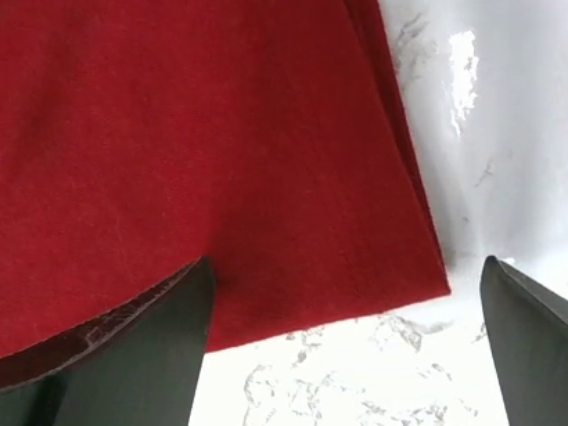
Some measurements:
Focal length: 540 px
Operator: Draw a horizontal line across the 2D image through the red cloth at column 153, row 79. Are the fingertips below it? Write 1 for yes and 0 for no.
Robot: 1
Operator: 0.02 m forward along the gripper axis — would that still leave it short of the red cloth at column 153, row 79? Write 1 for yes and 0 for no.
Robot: 1
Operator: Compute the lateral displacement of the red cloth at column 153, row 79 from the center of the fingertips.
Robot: 0.049 m to the left
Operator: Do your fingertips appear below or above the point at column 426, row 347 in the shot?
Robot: above
